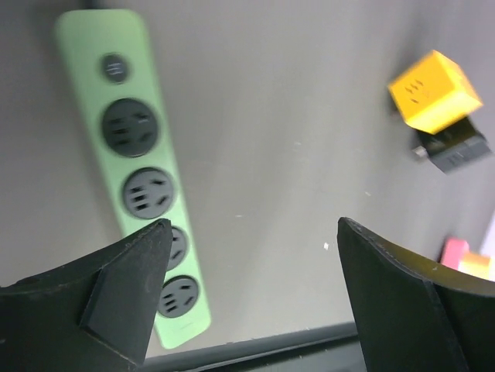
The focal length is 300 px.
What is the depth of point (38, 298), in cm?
5.9
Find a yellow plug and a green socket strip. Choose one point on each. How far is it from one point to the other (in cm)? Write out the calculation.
Yellow plug: at (434, 94), depth: about 31.9 cm
Green socket strip: at (105, 48), depth: about 16.8 cm
Gap across the image: about 27.8 cm
Depth gap = 31.9 - 16.8 = 15.1 cm
Total distance = sqrt(gap across the image^2 + depth gap^2) = sqrt(27.8^2 + 15.1^2) = 31.6 cm
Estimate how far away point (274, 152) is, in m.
0.292
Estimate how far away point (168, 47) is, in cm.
21.4
